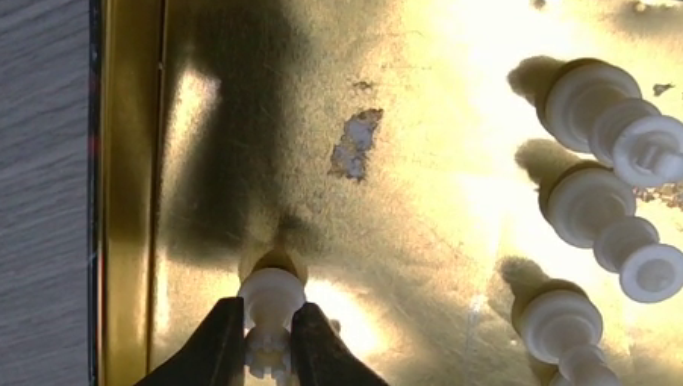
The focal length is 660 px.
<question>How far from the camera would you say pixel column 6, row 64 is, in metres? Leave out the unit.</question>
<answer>0.154</answer>
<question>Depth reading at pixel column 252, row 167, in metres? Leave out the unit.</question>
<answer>0.160</answer>
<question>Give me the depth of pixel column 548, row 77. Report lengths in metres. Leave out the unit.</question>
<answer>0.154</answer>
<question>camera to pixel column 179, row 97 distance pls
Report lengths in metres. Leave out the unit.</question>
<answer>0.153</answer>
